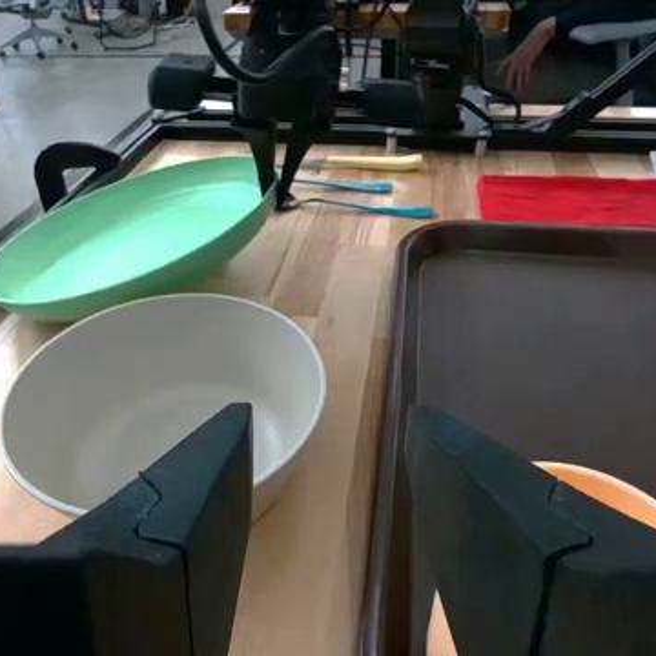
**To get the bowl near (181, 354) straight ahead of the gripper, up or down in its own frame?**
down

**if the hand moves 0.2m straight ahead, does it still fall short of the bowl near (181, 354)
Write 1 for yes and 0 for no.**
1

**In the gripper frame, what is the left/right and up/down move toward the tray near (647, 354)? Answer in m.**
right by 0.244m, down by 0.099m

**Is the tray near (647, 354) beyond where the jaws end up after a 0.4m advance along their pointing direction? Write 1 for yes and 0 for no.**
0

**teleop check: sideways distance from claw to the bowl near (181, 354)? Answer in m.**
left by 0.079m

